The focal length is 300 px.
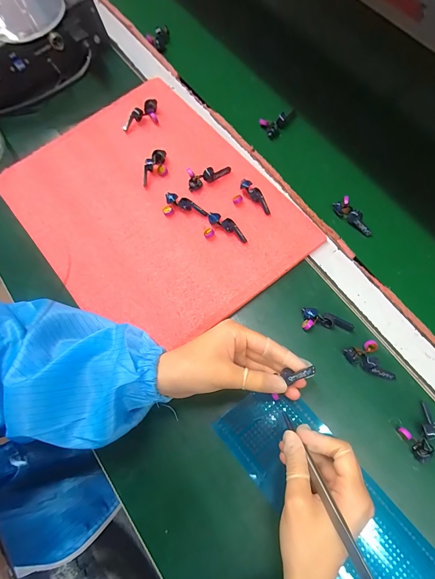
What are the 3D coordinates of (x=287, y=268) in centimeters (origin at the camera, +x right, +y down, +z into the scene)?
(7.9, -1.9, 33.2)

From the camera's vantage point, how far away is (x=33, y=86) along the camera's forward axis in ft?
1.693

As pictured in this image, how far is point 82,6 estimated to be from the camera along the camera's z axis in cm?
50.5

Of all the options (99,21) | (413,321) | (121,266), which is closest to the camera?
(413,321)

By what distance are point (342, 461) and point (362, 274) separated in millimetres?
202

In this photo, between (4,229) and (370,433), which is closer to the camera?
(370,433)

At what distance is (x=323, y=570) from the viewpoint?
17.1 cm

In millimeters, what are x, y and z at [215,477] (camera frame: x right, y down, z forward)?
(-2, 182, 261)

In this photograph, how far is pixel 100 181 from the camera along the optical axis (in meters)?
0.428

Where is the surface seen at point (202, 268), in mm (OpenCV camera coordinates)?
(-14, -18, 348)

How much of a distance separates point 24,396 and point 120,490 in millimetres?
121

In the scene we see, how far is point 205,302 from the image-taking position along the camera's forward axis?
1.082ft

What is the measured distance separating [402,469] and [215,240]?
0.304 m

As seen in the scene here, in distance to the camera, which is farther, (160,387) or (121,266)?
(121,266)

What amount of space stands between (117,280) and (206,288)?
0.103m

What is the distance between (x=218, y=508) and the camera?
0.826 feet

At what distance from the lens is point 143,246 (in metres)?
0.375

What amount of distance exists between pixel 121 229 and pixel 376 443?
1.193ft

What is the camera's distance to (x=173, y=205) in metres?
0.383

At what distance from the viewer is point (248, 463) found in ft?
0.854

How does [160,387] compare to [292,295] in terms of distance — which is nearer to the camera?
[160,387]

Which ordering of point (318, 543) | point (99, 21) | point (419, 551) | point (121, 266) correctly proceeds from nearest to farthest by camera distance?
point (318, 543) → point (419, 551) → point (121, 266) → point (99, 21)

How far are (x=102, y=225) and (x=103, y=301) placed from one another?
0.099 metres
